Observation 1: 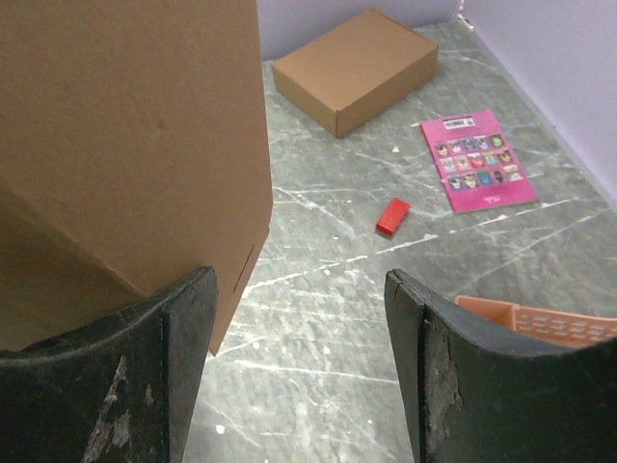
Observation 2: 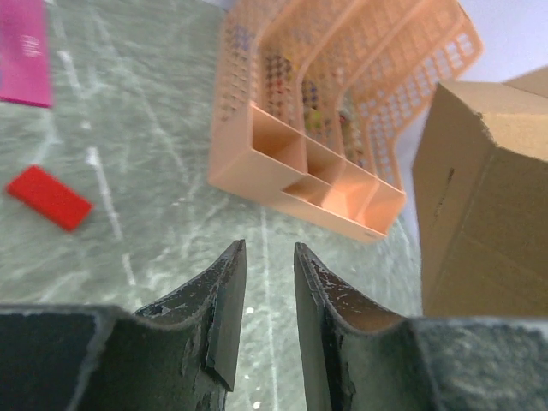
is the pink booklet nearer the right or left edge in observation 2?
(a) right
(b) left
b
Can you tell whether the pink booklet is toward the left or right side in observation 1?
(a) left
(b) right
b
